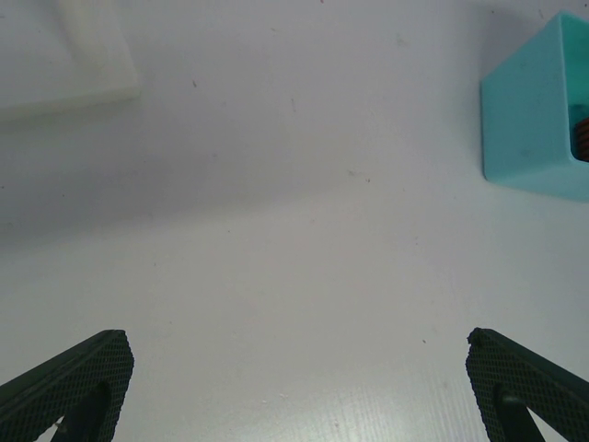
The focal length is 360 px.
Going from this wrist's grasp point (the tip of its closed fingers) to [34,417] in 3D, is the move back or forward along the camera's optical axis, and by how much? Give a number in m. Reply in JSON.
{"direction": "back", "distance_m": 0.032}

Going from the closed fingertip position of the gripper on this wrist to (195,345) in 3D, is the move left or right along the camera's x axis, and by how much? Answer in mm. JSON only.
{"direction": "left", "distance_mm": 55}

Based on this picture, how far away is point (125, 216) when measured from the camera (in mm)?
198

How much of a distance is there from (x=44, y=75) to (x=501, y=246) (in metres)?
0.325

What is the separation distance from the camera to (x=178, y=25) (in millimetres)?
223

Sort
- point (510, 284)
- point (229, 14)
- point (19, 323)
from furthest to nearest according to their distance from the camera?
point (510, 284) > point (229, 14) > point (19, 323)

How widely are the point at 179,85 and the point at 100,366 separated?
18.1cm

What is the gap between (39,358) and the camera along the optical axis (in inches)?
6.91

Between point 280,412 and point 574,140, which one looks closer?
point 280,412

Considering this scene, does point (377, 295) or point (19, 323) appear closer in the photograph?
point (19, 323)

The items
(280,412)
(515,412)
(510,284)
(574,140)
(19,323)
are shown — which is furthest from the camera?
(574,140)

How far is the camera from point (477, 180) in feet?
0.943

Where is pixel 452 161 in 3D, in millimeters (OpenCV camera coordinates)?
(125, -50, 281)

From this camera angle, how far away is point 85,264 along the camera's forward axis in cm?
18.8

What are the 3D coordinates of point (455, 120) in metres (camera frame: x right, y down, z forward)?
(0.130, -0.084, 0.289)

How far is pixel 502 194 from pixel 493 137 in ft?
0.160

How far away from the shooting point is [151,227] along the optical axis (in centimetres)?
20.1

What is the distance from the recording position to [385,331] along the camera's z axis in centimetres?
24.1

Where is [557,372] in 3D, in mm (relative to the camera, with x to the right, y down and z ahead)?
(49, 28, 67)

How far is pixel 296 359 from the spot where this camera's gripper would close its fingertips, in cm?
13.2

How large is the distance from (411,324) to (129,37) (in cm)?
25.6

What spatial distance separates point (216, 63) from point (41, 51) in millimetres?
93

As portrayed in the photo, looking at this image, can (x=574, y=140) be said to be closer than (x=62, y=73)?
No

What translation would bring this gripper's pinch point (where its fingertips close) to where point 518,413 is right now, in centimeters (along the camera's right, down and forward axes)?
(5.0, 0.8, -1.6)

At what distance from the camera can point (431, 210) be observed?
0.268 metres

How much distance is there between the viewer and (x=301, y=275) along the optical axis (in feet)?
0.743

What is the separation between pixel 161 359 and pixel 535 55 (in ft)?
1.045
